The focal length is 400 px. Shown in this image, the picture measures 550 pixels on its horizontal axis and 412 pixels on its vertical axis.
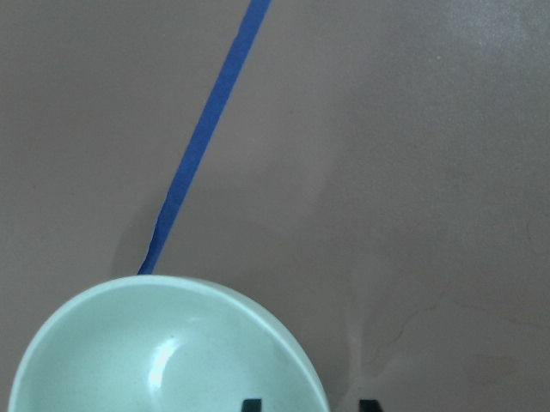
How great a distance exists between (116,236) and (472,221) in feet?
0.589

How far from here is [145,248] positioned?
0.213m

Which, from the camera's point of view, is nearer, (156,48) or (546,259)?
(546,259)

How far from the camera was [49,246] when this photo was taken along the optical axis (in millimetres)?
227

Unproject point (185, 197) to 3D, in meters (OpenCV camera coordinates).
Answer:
(-0.047, -0.004, 0.207)

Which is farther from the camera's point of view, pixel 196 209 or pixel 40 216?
pixel 40 216

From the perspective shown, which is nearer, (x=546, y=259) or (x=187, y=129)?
(x=546, y=259)

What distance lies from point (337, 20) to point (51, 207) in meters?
0.185

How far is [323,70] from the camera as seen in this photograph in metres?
0.191

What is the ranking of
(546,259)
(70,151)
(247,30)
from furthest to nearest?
1. (70,151)
2. (247,30)
3. (546,259)

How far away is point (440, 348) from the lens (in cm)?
18.0

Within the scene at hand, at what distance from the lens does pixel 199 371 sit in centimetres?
19.6

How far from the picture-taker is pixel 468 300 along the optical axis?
17.8 cm

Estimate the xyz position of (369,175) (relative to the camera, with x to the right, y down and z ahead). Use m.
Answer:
(0.045, -0.014, 0.187)

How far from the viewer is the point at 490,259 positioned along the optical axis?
17.6 cm

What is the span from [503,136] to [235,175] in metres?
0.125

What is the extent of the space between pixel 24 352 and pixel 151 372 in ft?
0.303

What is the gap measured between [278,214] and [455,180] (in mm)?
83

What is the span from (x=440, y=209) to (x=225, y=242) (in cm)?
10.4

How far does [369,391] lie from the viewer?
0.188m

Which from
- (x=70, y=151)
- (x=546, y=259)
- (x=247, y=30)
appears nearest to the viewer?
(x=546, y=259)

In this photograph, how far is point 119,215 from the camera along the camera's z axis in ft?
0.710

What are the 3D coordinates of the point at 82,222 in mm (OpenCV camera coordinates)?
(-107, 10, 221)
